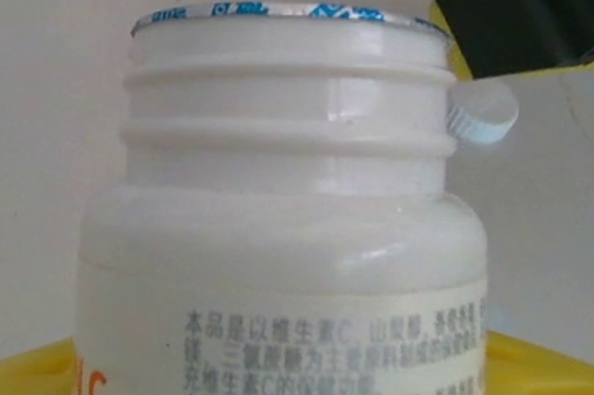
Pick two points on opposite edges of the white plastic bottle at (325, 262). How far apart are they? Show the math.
Actual span ≈ 4.0 cm
Edge pixels: (82, 256), (485, 266)
Apparent span = √((485 − 82)² + (266 − 256)²) = 403 px
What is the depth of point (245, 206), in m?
0.057
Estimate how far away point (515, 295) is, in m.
0.302
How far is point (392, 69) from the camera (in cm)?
6.0
